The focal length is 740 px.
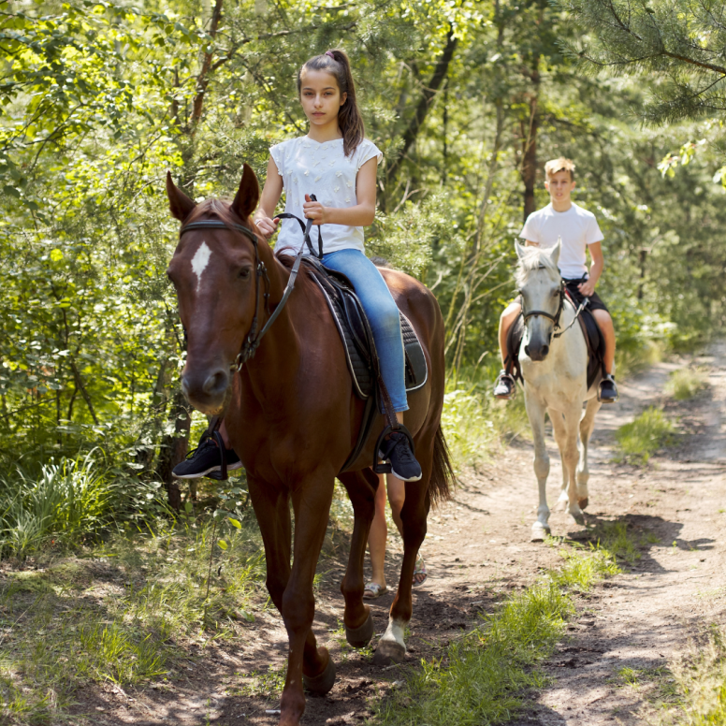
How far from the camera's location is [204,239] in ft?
8.51

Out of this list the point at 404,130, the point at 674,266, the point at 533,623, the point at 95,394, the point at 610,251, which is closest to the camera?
the point at 533,623

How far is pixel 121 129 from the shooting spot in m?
5.13

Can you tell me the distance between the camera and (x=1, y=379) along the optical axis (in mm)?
4832

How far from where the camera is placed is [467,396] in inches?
403

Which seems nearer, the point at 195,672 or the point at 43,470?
the point at 195,672

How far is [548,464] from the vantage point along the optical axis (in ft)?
22.6

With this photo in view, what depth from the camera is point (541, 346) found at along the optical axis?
635 cm

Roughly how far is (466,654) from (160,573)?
79.8 inches

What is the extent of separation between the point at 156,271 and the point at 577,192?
488 inches

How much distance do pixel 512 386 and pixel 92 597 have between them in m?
4.70

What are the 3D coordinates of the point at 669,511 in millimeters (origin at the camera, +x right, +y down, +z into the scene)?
(2985, 1445, 7164)

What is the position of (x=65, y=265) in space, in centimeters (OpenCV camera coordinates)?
(-224, -74, 554)

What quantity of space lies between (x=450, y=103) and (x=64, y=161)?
11241 mm

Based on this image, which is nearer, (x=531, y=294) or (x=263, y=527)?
(x=263, y=527)

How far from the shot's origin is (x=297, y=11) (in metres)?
7.21

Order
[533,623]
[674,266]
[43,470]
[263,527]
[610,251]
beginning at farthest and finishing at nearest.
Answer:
[674,266] → [610,251] → [43,470] → [533,623] → [263,527]

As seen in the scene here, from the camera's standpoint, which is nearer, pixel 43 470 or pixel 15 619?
pixel 15 619

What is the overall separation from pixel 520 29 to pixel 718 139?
929cm

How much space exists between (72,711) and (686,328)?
990 inches

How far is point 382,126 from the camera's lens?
806 cm

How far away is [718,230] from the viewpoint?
26.1m

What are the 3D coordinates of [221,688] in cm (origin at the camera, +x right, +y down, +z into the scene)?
(-73, 167, 378)
